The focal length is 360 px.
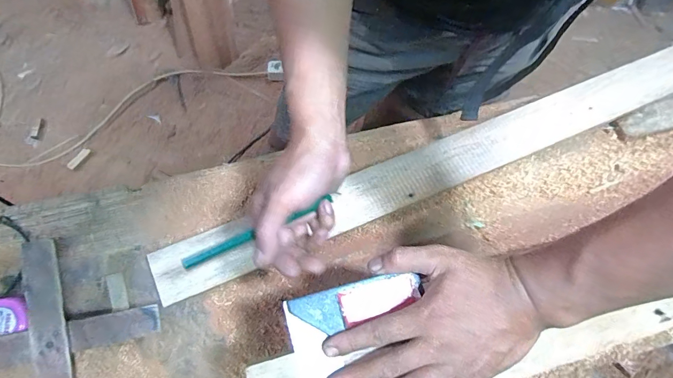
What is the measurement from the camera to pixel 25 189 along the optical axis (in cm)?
105.3

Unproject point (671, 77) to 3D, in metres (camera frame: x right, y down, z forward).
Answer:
(0.545, -0.181, 0.650)

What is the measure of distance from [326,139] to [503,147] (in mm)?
359

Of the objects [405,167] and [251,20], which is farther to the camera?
[251,20]

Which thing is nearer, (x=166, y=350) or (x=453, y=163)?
(x=166, y=350)

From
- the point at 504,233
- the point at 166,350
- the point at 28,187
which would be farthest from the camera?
the point at 28,187

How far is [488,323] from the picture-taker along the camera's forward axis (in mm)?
283

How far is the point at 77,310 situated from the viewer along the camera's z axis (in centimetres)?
44.8

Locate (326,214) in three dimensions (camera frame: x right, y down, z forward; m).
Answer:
(-0.011, 0.025, 0.356)

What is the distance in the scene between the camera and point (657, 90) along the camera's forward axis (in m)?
0.643

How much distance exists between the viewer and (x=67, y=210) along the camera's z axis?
490mm

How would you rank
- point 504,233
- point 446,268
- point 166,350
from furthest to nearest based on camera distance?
point 504,233, point 166,350, point 446,268

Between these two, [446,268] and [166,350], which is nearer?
[446,268]

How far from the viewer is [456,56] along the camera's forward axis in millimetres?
504

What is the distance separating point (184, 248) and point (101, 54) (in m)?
1.224

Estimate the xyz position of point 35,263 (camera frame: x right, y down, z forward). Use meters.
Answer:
(-0.353, 0.087, 0.396)

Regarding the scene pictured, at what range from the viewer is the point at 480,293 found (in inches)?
11.23

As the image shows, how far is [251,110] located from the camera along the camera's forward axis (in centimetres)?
125.0

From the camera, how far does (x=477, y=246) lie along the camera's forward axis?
545mm

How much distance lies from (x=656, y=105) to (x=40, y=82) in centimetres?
170.7

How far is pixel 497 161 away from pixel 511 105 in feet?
0.503

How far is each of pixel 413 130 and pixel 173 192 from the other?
38.7 centimetres

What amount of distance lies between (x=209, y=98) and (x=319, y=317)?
113.4 centimetres
